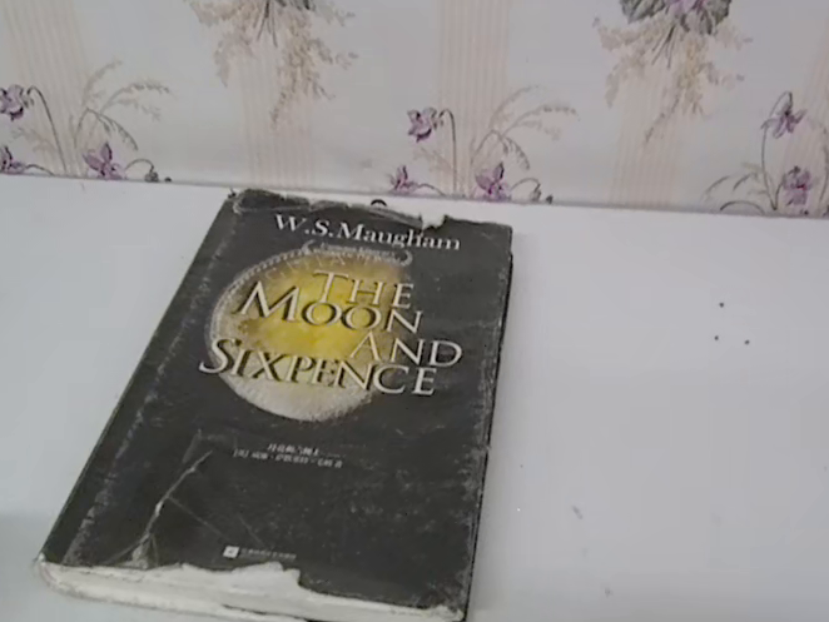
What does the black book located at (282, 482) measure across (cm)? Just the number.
15.0
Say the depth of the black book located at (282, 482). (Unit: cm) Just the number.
32.2
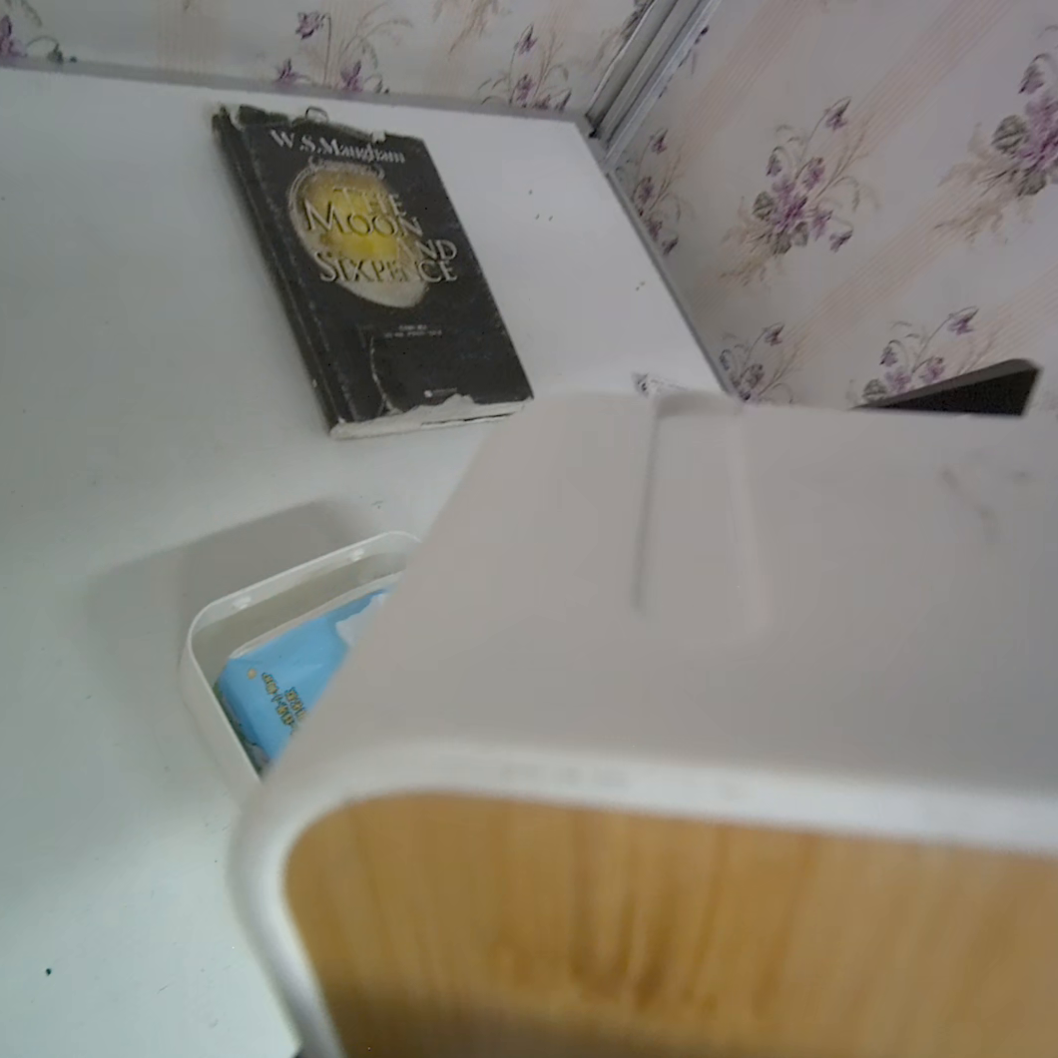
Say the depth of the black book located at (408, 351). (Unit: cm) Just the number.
44.8
